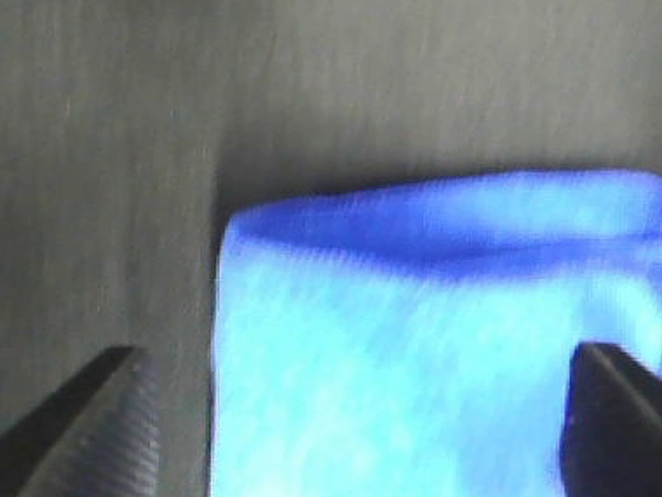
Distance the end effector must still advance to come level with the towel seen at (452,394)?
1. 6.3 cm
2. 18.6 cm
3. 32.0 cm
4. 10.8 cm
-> 4. 10.8 cm
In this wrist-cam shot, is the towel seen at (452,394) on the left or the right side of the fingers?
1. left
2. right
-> 2. right
